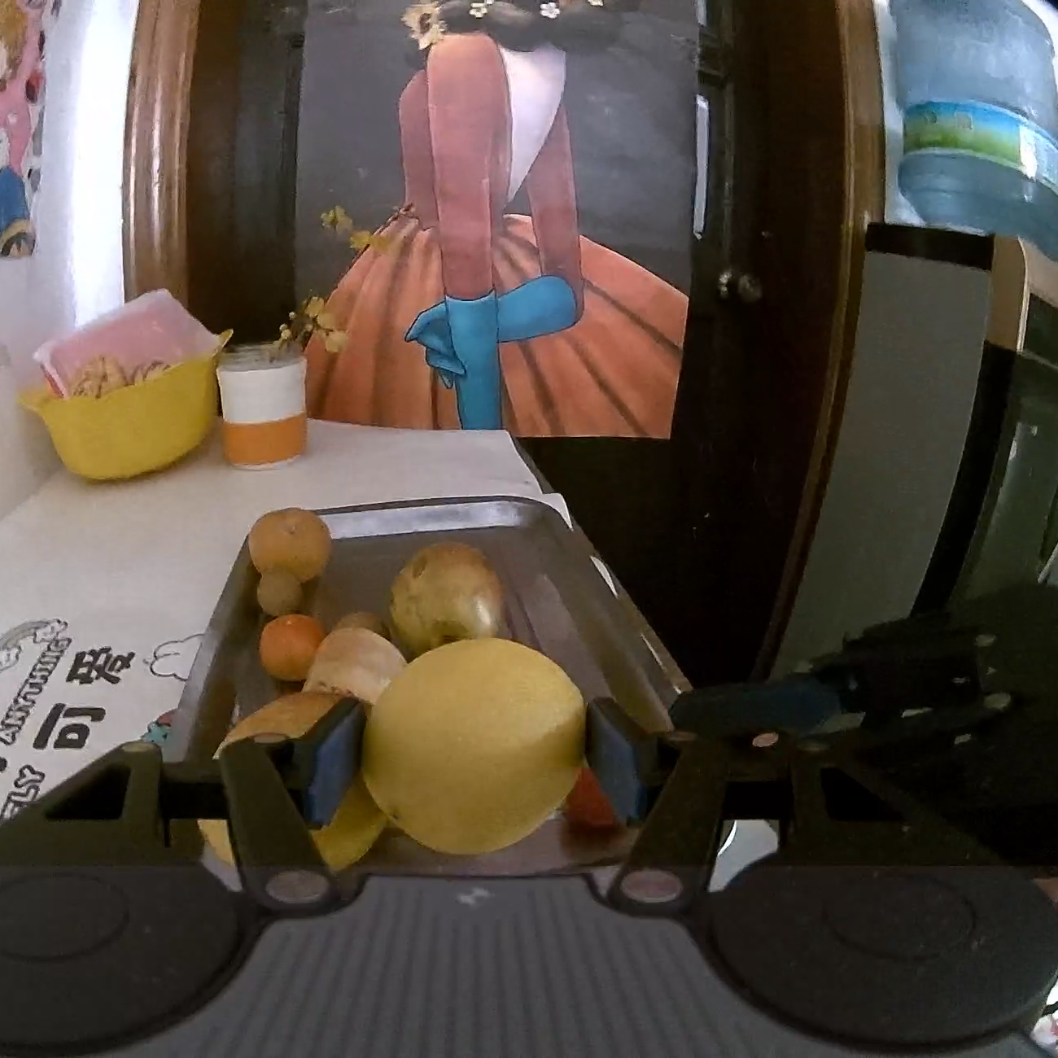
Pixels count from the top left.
For which would a laser rangefinder at the camera measure a longer light flight time: the lemon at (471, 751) or the dark poster? Answer in JSON. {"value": "the dark poster"}
A horizontal line sweeps down the photo from the top edge. Which of the lemon or the dark poster does it touch first? Answer in JSON. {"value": "the dark poster"}
Which of the lemon or the dark poster sits with a smaller gap to the image's upper border? Answer in JSON. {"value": "the dark poster"}
